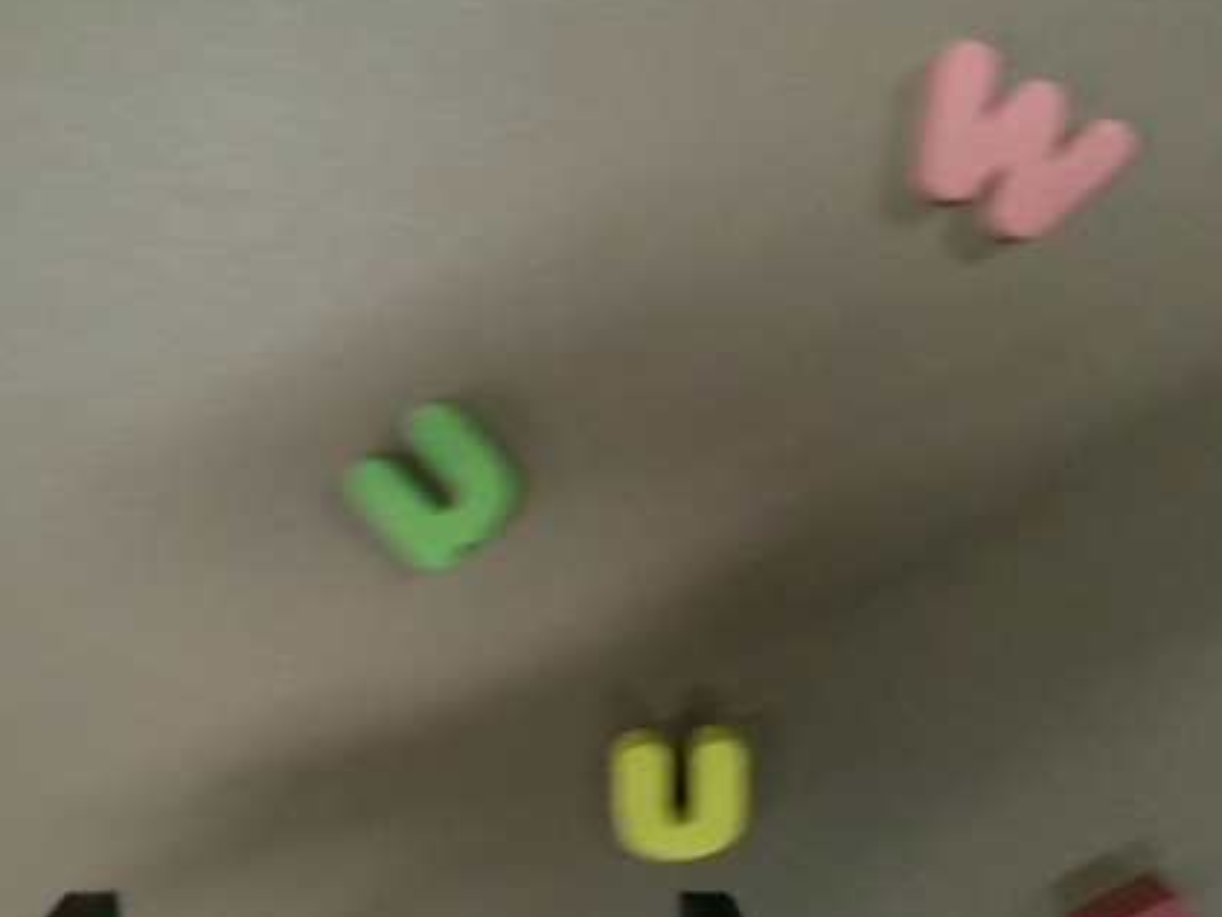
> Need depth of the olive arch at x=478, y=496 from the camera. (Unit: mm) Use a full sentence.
The camera sees the olive arch at x=478, y=496 at a depth of 197 mm.
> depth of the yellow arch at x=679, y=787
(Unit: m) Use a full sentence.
The yellow arch at x=679, y=787 has a depth from the camera of 0.217 m.
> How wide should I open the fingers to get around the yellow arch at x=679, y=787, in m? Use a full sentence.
To grasp the yellow arch at x=679, y=787, the gripper must open about 0.026 m.
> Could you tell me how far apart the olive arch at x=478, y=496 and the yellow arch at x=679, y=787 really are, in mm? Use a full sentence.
In the real scene, the olive arch at x=478, y=496 and the yellow arch at x=679, y=787 are separated by 71 mm, point to point.
